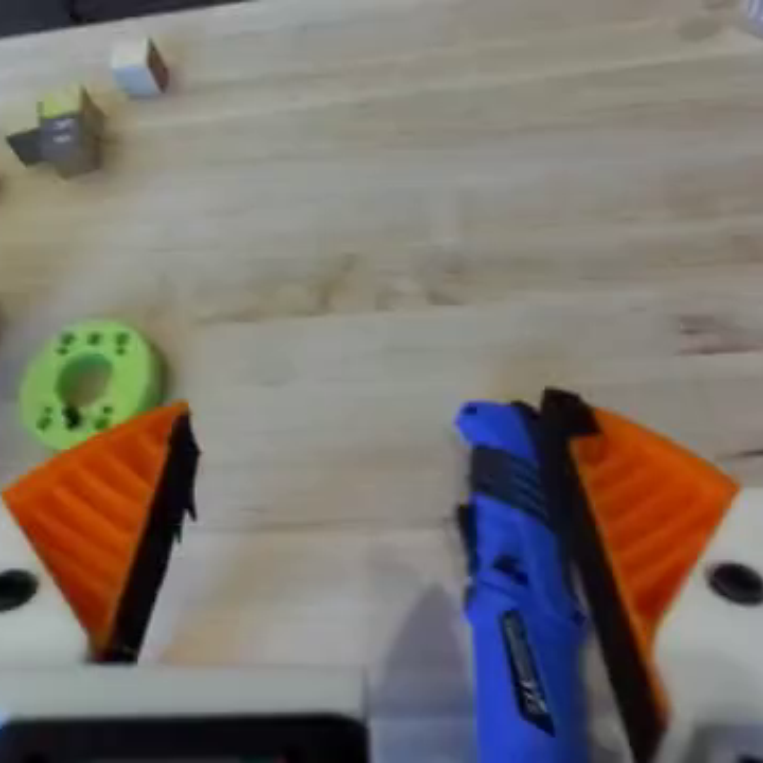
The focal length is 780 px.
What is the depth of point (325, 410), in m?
0.462
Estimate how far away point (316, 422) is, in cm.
45.9
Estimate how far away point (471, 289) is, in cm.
48.2
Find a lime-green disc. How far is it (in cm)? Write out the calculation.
Pixel: (94, 374)
Endpoints: (19, 411), (152, 346)
Size in the image = sqrt((152 - 19)^2 + (411 - 346)^2) = 148 px
Actual size: about 9.2 cm
Distance = focal length * actual size / size in the image = 780 * 9.2 / 148 = 48.5 cm
